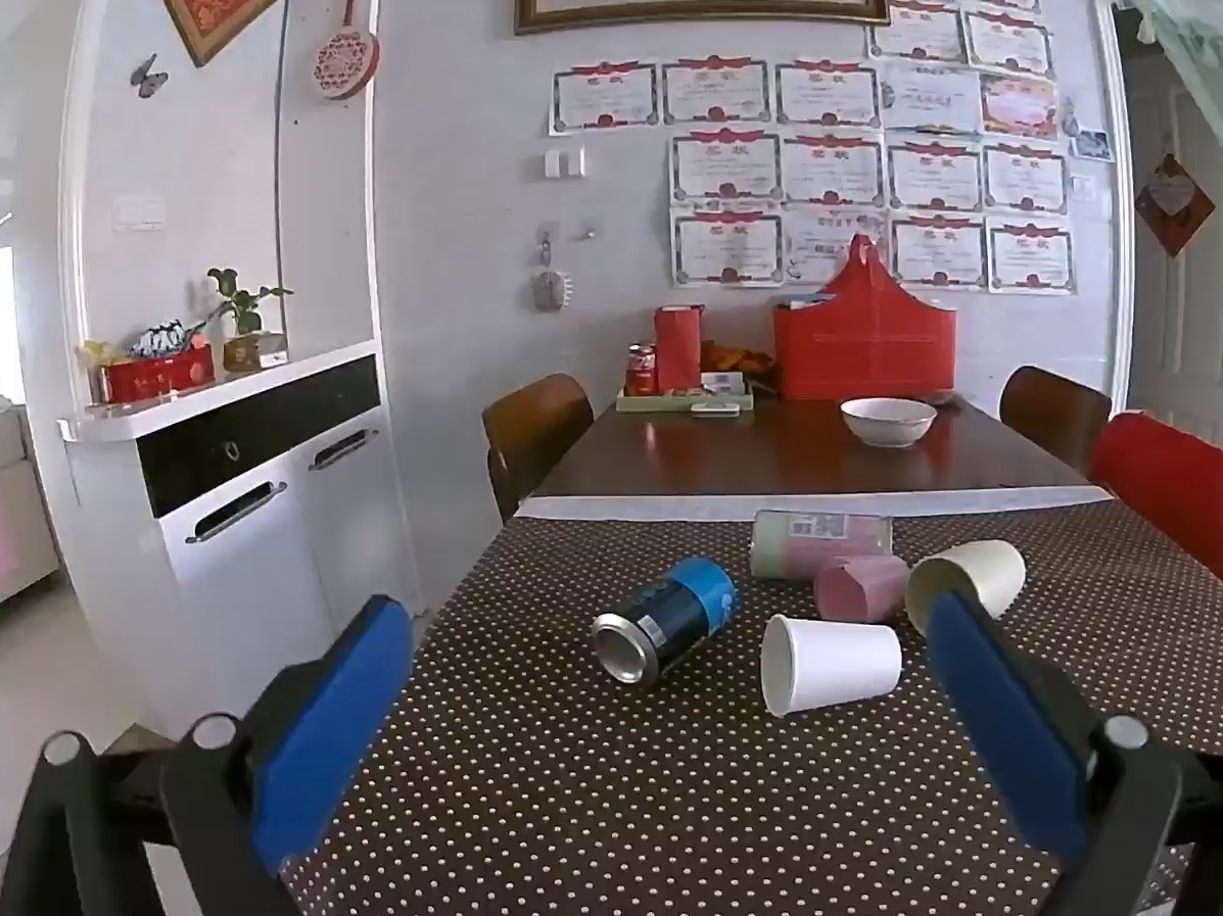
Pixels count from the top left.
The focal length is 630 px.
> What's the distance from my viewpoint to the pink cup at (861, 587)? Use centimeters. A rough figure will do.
48 cm
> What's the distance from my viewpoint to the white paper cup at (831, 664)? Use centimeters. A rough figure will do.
39 cm
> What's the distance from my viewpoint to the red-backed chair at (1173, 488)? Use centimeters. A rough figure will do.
71 cm
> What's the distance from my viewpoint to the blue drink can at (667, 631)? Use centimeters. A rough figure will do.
44 cm
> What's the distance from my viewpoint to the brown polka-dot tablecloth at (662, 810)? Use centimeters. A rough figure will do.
33 cm
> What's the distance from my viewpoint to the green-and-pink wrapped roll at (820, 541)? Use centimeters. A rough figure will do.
57 cm
